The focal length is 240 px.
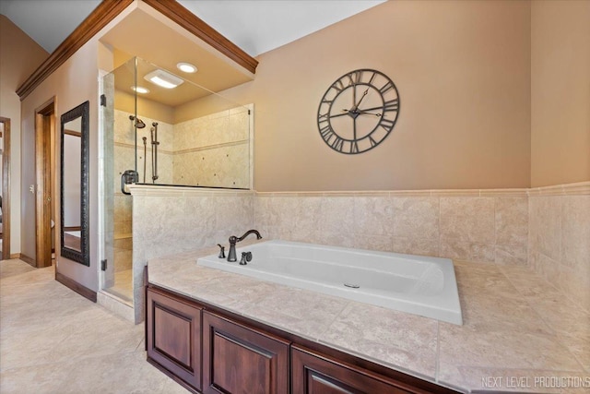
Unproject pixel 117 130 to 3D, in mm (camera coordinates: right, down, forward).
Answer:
(-1578, -590, 2123)

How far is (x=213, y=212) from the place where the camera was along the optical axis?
2.18 m

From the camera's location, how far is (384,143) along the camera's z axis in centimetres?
198

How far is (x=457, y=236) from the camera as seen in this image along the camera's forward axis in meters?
1.71

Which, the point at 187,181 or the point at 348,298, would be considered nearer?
the point at 348,298

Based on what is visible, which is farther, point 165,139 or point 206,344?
point 165,139

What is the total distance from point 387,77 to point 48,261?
4659mm

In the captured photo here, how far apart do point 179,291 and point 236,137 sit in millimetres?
2005

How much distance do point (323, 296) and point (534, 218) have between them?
145 cm

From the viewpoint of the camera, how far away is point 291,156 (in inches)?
97.0

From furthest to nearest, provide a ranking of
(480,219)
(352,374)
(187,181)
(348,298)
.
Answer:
(187,181) → (480,219) → (348,298) → (352,374)

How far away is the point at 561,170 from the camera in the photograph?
1.21m

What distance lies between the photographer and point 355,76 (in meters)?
2.10

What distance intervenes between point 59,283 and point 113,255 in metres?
1.10

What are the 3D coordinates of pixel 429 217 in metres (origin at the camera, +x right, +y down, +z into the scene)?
(1.00, 0.15, 1.79)

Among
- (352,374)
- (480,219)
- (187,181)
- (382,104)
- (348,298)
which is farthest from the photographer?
(187,181)

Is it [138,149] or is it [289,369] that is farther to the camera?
[138,149]

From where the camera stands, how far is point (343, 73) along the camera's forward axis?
2.17 m

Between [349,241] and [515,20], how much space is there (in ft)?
6.22

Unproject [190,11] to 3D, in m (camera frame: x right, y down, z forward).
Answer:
(-0.88, -1.56, 2.01)

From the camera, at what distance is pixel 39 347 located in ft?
4.92

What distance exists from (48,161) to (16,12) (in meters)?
2.10

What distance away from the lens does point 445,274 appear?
129cm
